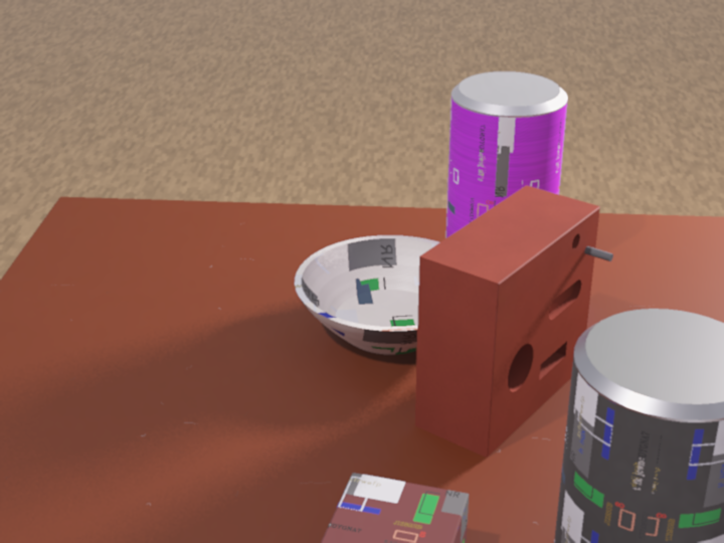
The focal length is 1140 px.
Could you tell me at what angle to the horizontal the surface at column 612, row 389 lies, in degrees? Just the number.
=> 44
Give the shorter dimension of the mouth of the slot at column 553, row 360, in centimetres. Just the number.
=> 1.0
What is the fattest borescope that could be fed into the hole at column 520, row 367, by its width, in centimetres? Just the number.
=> 2.5
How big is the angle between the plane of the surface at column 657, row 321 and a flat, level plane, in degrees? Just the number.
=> 0
